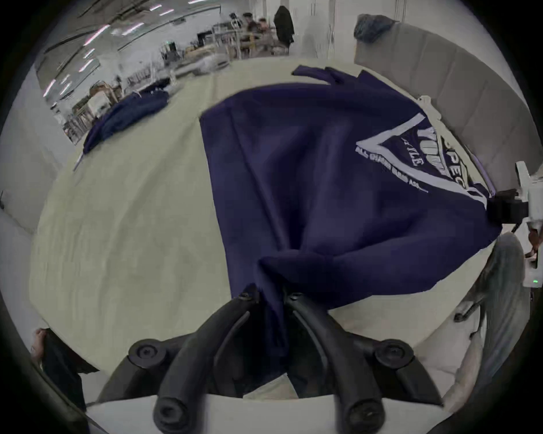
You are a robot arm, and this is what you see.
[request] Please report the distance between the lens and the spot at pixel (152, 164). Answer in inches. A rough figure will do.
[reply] ~8 inches
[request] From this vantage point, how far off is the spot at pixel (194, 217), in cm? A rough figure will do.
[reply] ~16 centimeters
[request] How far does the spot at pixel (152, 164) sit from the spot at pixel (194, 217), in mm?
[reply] ~142 millimeters
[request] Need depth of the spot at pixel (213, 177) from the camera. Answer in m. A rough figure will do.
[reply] ~0.17 meters
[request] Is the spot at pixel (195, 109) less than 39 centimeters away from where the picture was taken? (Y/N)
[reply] Y
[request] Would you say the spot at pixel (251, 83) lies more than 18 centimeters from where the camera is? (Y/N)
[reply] Y
